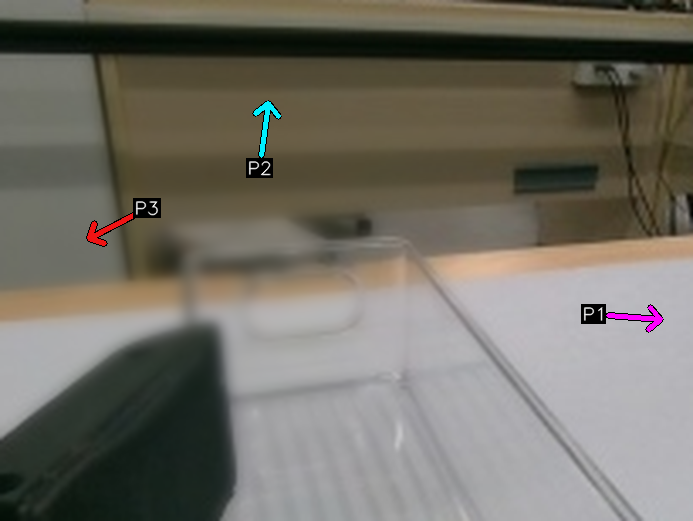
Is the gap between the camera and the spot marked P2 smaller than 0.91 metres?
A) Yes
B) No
B

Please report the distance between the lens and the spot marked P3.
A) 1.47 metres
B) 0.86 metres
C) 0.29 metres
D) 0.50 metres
A

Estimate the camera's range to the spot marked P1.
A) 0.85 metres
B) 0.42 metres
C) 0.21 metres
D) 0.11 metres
B

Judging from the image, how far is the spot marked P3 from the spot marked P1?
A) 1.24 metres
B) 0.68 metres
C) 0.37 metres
A

